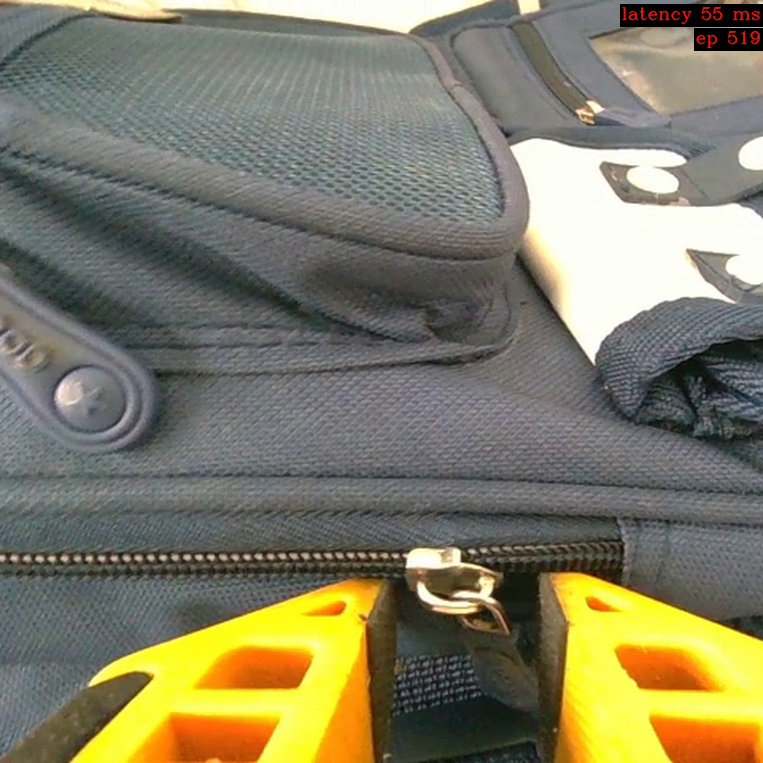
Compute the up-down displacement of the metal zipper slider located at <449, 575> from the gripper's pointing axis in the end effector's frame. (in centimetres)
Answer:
0.8 up
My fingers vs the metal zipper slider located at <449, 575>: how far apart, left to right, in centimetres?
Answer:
0.3 left
